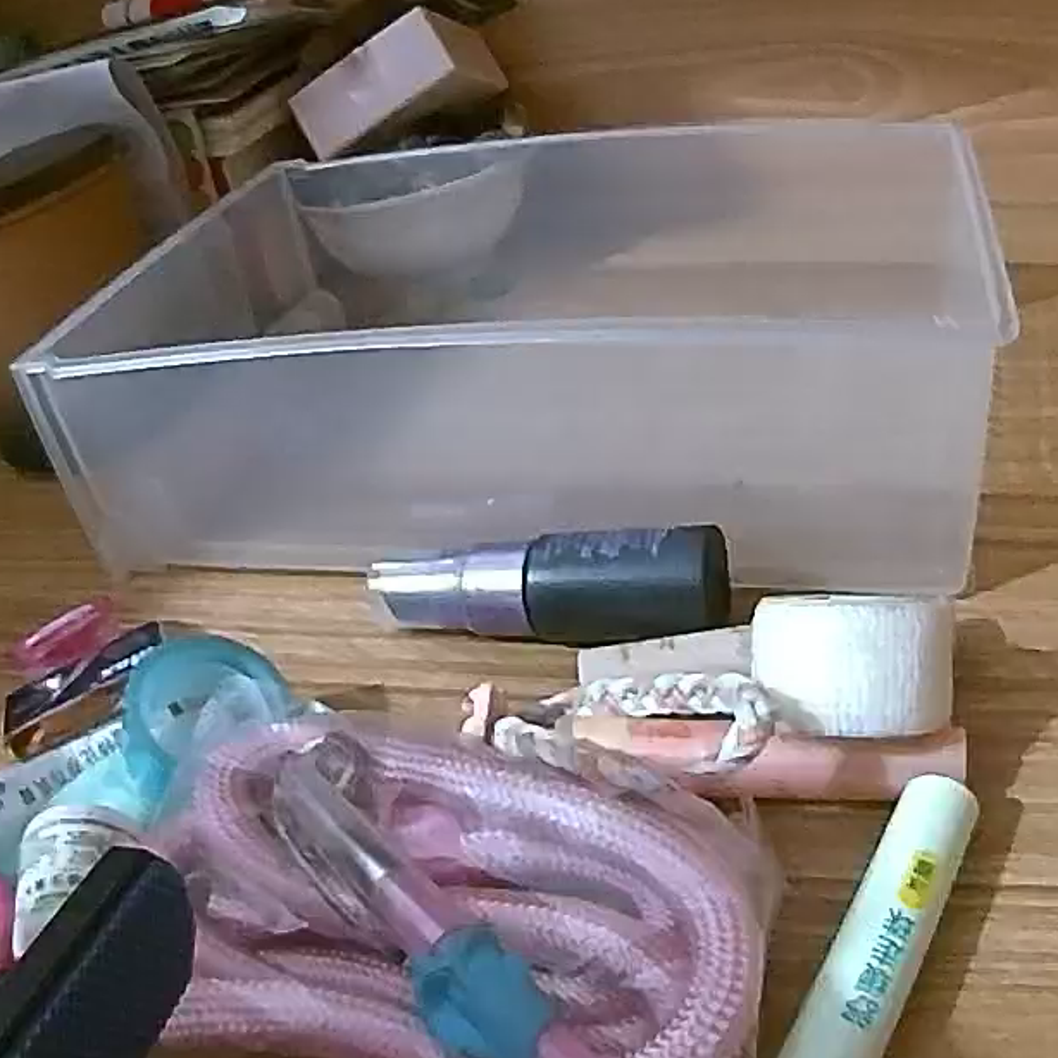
If a radar at the camera scanned the scene, which of the pale tube or the purple spray bottle at pixel (559, 585) would give the longer echo delay? The purple spray bottle.
With x increasing toward the image's left edge, which of the purple spray bottle at pixel (559, 585) or the bandage roll has the larger x? The purple spray bottle.
Suppose a depth sensor read the pale tube as exactly as far away as the purple spray bottle at pixel (559, 585), and the reading for the purple spray bottle at pixel (559, 585) was accurate. Was the reading for the pale tube too low or too high? Too high.
Treating the image as a 2D array with row 0 at the bottom, is the pale tube in a higher-numbered row than the bandage roll? No.
Counting the pale tube and the purple spray bottle at pixel (559, 585), how many lie further right in the image than the purple spray bottle at pixel (559, 585): one or none? One.
